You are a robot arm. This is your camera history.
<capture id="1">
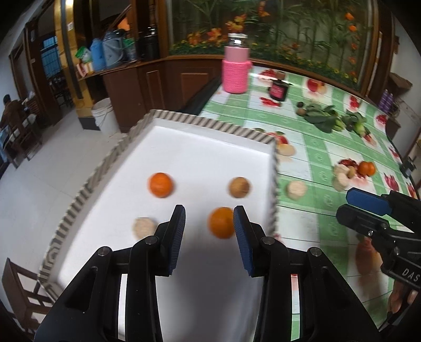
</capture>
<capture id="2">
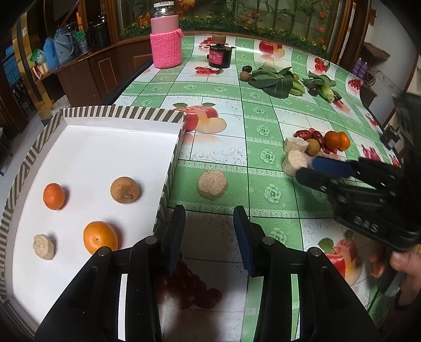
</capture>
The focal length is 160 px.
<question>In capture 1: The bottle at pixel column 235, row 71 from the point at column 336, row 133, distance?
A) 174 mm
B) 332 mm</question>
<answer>B</answer>
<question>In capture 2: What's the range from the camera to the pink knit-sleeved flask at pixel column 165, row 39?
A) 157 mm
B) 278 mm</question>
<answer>B</answer>
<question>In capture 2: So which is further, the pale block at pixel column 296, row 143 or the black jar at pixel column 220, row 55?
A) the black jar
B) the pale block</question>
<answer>A</answer>
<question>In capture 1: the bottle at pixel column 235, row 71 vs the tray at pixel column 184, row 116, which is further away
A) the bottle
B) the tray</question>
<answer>A</answer>
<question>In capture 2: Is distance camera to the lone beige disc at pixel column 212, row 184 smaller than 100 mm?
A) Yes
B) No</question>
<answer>B</answer>
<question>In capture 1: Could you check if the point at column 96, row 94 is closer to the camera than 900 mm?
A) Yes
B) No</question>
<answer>B</answer>
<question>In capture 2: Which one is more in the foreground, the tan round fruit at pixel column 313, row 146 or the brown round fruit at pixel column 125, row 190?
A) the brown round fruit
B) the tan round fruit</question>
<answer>A</answer>
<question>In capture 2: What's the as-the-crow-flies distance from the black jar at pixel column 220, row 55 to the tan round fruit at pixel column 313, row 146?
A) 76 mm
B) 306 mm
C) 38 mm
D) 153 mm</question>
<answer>B</answer>
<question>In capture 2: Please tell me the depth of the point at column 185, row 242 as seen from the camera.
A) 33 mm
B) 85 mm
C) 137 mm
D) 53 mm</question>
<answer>C</answer>
